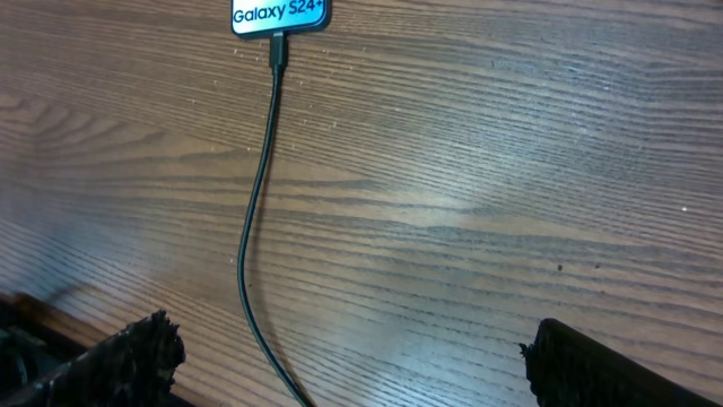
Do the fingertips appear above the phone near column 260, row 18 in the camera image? no
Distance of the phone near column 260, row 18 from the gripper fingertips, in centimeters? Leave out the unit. 23.4
